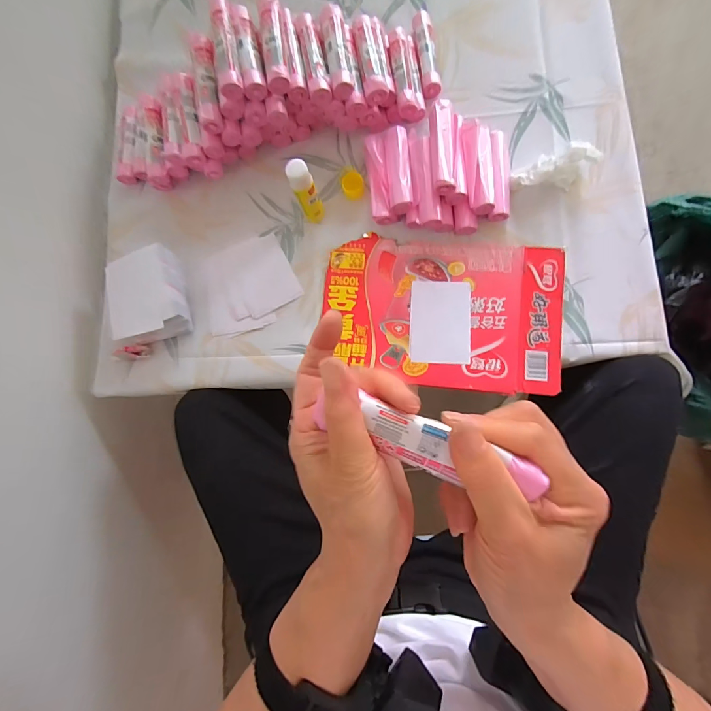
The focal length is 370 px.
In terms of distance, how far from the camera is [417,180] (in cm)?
49.3

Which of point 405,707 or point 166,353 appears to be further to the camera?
point 166,353

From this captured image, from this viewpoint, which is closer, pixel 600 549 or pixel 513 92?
pixel 600 549

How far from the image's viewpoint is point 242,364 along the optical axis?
529 mm

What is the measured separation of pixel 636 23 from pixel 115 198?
1305 millimetres

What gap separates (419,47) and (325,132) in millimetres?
175

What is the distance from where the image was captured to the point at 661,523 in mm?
873

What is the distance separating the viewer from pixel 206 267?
0.550 metres

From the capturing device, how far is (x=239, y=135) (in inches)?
19.73

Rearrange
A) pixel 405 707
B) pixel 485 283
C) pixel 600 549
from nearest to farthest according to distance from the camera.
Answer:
1. pixel 405 707
2. pixel 600 549
3. pixel 485 283

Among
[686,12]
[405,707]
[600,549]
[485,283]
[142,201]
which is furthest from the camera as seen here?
[686,12]

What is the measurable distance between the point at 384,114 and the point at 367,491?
21.26 inches

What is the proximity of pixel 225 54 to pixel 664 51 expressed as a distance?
1147mm

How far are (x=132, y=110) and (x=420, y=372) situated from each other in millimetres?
587

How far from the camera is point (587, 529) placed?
0.592ft

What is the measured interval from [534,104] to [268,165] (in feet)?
1.287

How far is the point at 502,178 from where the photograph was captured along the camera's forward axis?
501 mm

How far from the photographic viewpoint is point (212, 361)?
0.533m

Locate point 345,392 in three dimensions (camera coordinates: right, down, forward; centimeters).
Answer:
(-0.5, 1.8, 18.4)

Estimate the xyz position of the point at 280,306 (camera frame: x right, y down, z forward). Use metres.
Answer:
(-0.108, -0.071, 0.535)

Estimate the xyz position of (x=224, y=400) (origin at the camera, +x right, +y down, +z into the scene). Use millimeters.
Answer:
(-184, 64, 519)

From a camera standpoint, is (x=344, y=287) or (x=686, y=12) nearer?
(x=344, y=287)

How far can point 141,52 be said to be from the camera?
0.607 m
